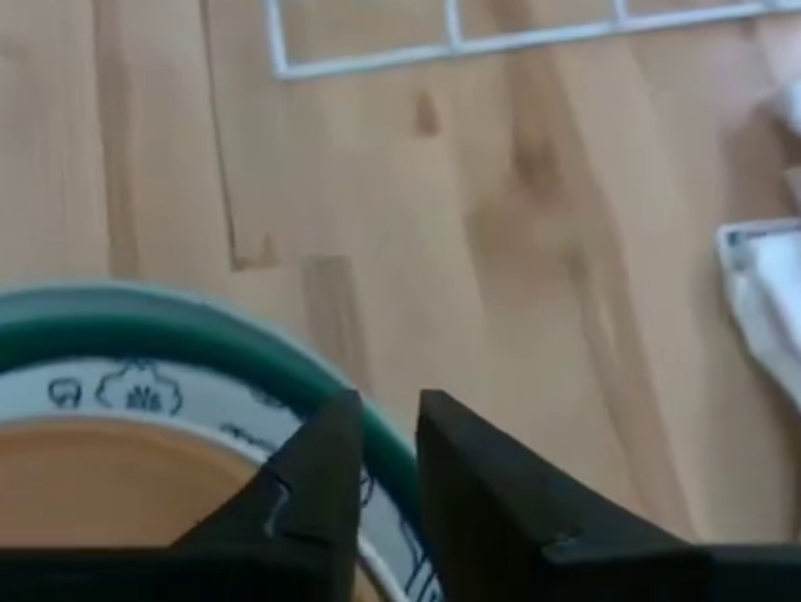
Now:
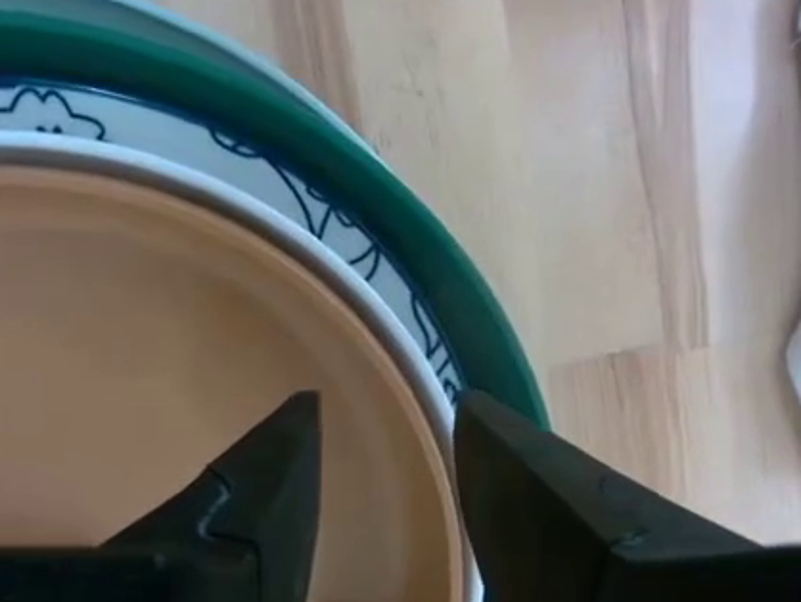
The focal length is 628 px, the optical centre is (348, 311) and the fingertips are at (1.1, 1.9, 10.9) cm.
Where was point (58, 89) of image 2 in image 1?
[154, 360]
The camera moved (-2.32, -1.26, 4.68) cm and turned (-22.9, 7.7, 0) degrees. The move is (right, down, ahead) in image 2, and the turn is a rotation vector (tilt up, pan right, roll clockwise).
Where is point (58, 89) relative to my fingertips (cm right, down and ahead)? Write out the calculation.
Same point in image 1: (154, 360)
Lens distortion: small, but there's too little parallax to triangulate reliably
Depth ≈ 11.6 cm
Right of the camera = (x - centre x) × depth / focal length = (58 - 348) × 11.6 / 628 = -5.4 cm
Down from the camera = (y - centre y) × depth / focal length = (89 - 311) × 11.6 / 628 = -4.1 cm
Offset = (right, down, depth) - fingertips = (-5.4, -4.1, 11.6) - (1.1, 1.9, 10.9) = (-6.5, -6.0, 0.7) cm
Is that point where the fingertips would close? no
